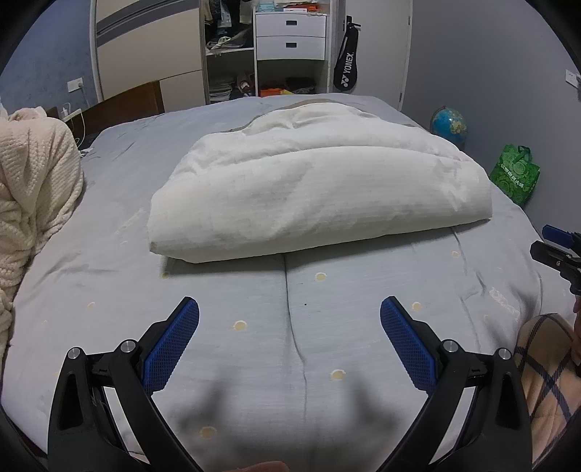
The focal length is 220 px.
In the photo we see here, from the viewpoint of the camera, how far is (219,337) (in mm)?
198

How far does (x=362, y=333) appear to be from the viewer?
204mm

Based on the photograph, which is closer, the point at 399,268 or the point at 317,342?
the point at 317,342

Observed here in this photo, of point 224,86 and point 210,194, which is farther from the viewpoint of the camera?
point 224,86

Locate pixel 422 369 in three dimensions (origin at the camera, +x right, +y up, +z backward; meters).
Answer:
(0.049, -0.048, -0.061)

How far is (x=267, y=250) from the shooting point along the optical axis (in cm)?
24.5

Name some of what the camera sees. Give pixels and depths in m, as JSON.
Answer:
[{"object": "grey bed", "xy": [254, 345], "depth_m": 0.196}, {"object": "white quilted duvet", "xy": [320, 189], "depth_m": 0.232}]

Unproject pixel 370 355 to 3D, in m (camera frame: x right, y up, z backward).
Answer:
(0.078, -0.112, -0.185)

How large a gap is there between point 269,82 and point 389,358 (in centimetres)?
207.4

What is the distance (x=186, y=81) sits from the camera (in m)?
1.130

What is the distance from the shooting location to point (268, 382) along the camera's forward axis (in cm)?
16.9

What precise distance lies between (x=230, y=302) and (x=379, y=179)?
0.217 metres

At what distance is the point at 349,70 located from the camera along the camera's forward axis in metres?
1.544

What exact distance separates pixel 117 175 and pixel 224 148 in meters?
0.438

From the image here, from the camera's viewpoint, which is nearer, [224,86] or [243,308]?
[243,308]

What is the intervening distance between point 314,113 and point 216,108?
70.8 cm

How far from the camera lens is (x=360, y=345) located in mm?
195

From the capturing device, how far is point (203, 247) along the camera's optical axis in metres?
0.227
